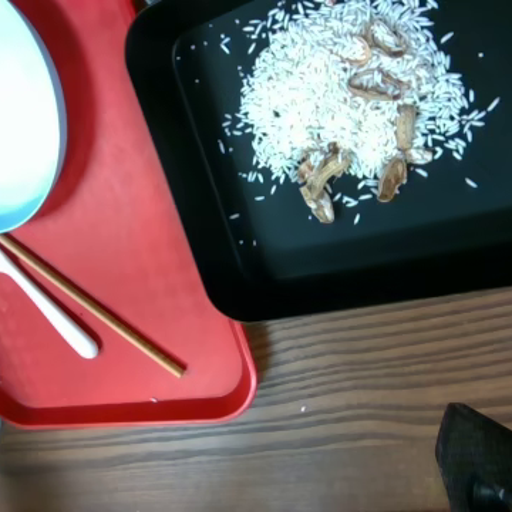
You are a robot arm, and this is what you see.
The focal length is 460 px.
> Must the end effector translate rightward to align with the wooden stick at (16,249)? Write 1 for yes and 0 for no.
0
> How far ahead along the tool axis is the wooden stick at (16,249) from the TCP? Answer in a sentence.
The along-axis distance from the fingertips to the wooden stick at (16,249) works out to 27.2 cm.
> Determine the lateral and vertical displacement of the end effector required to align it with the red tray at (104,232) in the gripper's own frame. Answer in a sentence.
To center the red tray at (104,232) on the tool axis, the gripper moves 8.6 cm to the left and 5.8 cm down.
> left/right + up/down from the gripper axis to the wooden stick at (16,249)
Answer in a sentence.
To line the gripper up with the wooden stick at (16,249) in its own frame, it should move 16.5 cm to the left and 8.1 cm down.
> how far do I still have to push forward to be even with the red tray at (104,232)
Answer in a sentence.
In the gripper's forward direction, the gap from the tips to the red tray at (104,232) measures 25.1 cm.
